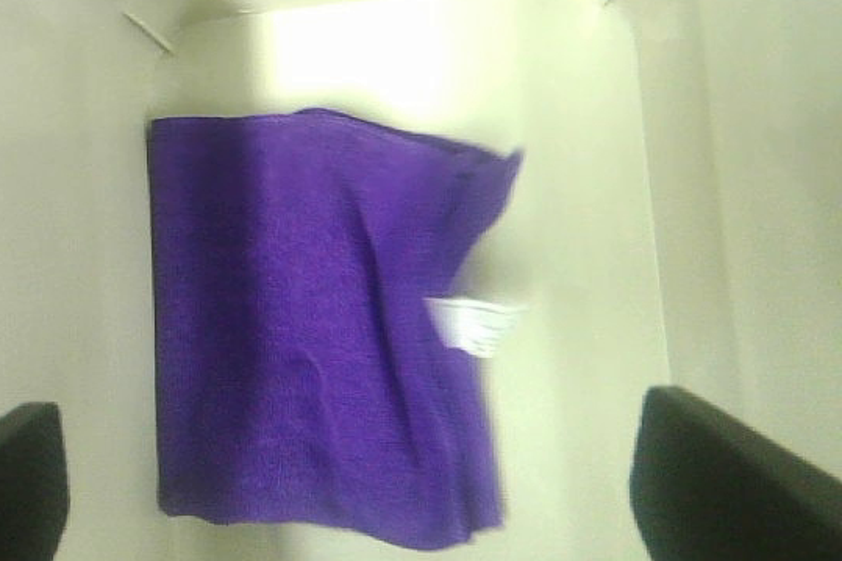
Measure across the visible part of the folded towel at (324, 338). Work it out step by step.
Real span: about 18.3 cm
Opposite edges: (315, 523), (336, 111)
Span in the image = sqrt((336 - 315)^2 + (523 - 111)^2) = 413 px
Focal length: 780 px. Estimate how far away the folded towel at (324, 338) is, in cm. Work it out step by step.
Depth = focal length * real span / span in the image = 780 * 18.3 / 413 = 34.6 cm
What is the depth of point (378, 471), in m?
0.339
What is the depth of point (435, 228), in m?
0.345
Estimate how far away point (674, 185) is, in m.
0.339
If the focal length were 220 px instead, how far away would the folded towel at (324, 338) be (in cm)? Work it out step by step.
Depth = focal length * real span / span in the image = 220 * 18.3 / 413 = 9.7 cm
